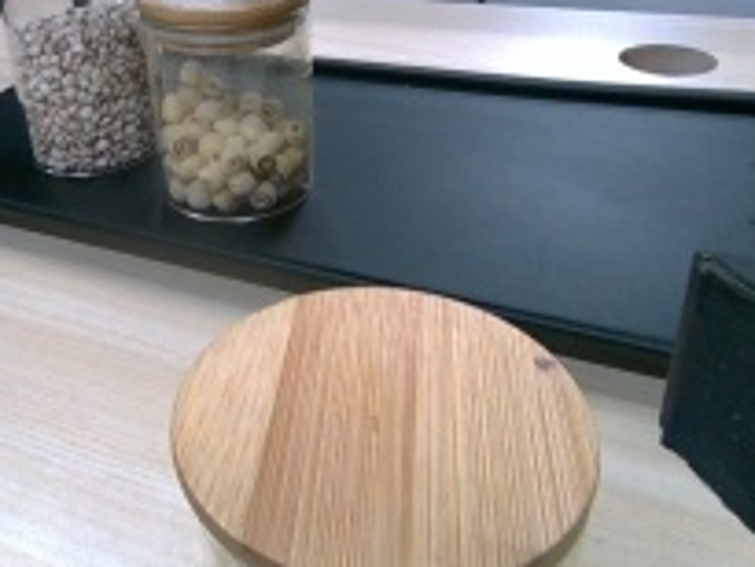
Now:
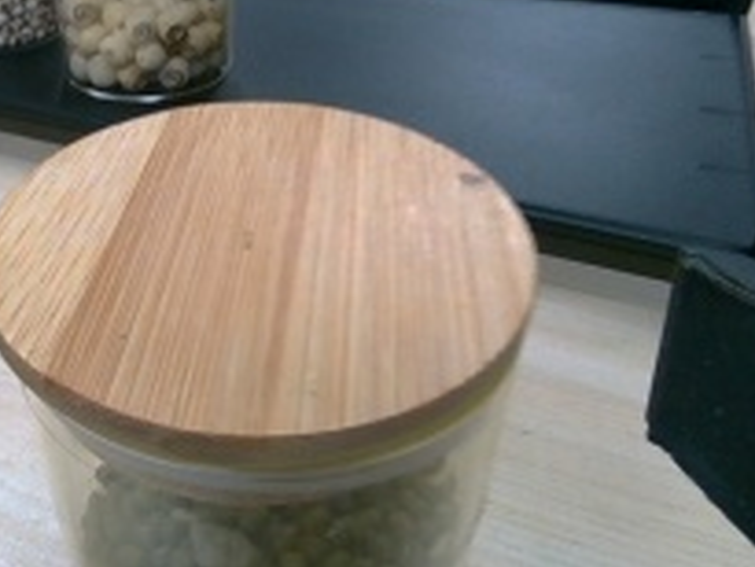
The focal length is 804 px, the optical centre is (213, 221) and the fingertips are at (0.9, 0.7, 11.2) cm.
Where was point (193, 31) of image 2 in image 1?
[279, 159]
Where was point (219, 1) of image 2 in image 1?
[301, 130]
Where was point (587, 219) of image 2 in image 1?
[646, 339]
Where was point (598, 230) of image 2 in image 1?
[657, 349]
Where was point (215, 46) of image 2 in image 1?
[299, 169]
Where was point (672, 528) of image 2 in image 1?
out of view
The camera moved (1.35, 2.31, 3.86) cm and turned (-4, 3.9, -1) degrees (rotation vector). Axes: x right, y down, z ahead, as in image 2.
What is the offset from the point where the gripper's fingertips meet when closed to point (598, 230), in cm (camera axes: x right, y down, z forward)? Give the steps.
In image 1: (657, 349)
Lens distortion: small
Corrected for the turn = (657, 349) rotated by (4, -3.9, 1) degrees = (583, 296)
Disparity in y = 296 − 230 = 66 px
Pixels from centre = 296 − 221 = 75 px
Depth = (focal length × move down − pixels from centre × move ahead) / disparity = (804 × 2.31 − 75 × 3.86) / 66 = (1857.24 − 289.5) / 66 = 1567.74 / 66 = 23.8 cm
Right of the camera = (x − centre x) × depth / focal length = (598 − 213) × 23.8 / 804 = 11.4 cm
Down from the camera = (y − centre y) × depth / focal length = (230 − 221) × 23.8 / 804 = 0.3 cm
Offset = (right, down, depth) − fingertips = (11.4, 0.3, 23.8) − (0.9, 0.7, 11.2) = (10.5, -0.4, 12.6) cm
Would the fingertips close on that exact spot? no
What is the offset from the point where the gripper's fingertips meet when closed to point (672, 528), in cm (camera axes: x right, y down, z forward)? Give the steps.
In image 1: out of view, so can't triangulate
Depth ≈ 17.4 cm
Right of the camera = (x − centre x) × depth / focal length = (672 − 213) × 17.4 / 804 = 9.9 cm
Down from the camera = (y − centre y) × depth / focal length = (528 − 221) × 17.4 / 804 = 6.6 cm
Offset = (right, down, depth) − fingertips = (9.9, 6.6, 17.4) − (0.9, 0.7, 11.2) = (9.0, 5.9, 6.2) cm
Would the fingertips close on that exact spot? no
